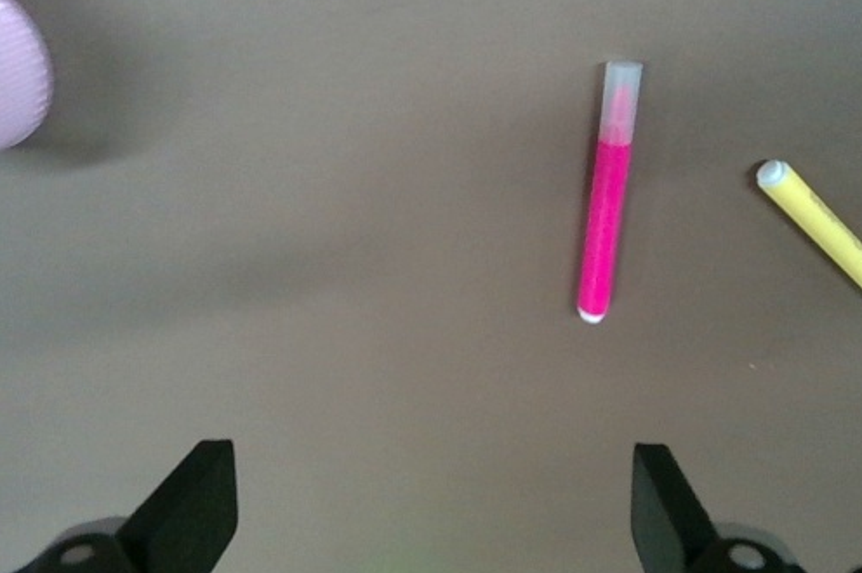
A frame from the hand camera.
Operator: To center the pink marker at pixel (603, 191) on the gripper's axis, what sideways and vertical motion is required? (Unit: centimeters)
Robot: right 7.1; up 6.6
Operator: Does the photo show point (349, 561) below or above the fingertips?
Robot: below
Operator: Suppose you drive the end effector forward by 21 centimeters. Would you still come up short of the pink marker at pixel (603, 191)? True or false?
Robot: false
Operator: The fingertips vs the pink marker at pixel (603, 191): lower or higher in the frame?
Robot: lower
